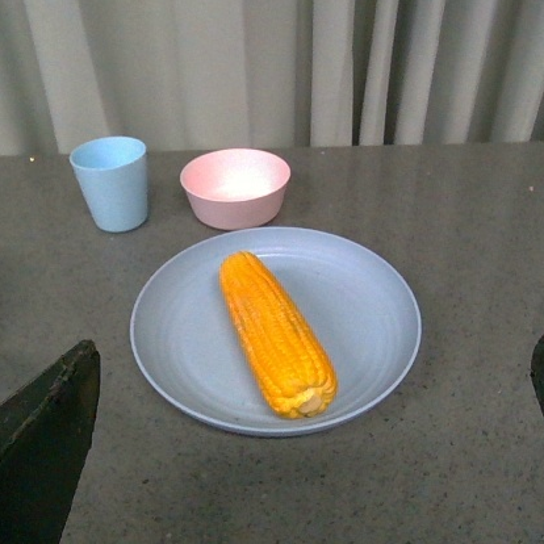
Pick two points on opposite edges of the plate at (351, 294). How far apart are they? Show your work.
True span: about 21.9 cm
Edges: (130, 331), (421, 331)
Span in pixels = 421 - 130 = 291 px
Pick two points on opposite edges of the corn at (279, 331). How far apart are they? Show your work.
True span: about 4.9 cm
Edges: (243, 350), (304, 319)
Span in pixels = sqrt((304 - 243)^2 + (350 - 319)^2) = 68 px
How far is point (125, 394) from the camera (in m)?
0.380
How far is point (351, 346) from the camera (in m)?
0.410
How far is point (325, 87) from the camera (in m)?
0.691
